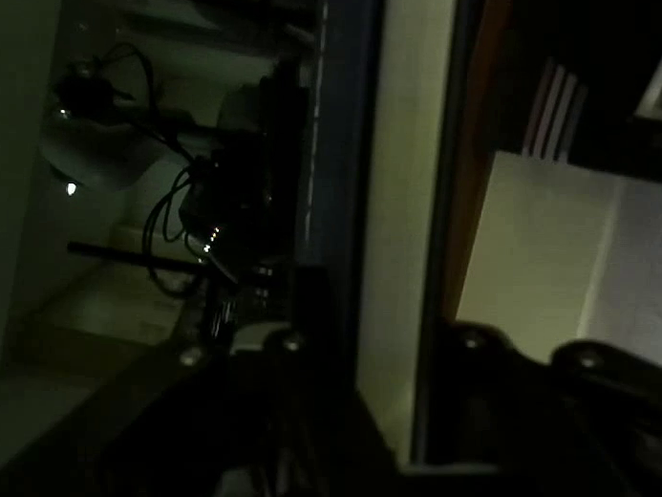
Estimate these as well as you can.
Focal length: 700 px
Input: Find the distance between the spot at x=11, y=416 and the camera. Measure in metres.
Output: The camera is 3.740 m from the spot at x=11, y=416.
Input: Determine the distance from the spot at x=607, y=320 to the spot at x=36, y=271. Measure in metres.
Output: I get 4.459 m.
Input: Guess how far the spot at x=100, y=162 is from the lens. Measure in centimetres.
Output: The camera is 207.8 cm from the spot at x=100, y=162.
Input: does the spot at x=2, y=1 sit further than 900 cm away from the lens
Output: no
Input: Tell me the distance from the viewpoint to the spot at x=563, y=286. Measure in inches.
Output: Close to 11.9 in.
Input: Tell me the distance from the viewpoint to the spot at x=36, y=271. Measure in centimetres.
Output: Maybe 427.3 cm.
